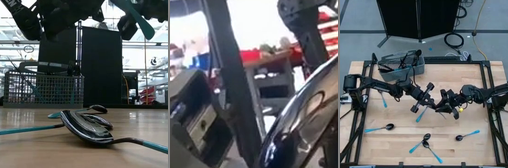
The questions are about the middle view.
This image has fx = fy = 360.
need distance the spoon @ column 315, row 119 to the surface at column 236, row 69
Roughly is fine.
about 0.49 m

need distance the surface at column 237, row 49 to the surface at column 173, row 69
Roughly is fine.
about 4.01 m

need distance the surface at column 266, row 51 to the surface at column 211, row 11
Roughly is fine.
about 3.55 m

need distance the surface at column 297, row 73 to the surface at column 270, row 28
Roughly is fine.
about 0.92 m

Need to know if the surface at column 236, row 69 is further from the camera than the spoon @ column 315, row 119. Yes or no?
yes

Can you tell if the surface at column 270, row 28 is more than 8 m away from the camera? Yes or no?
no

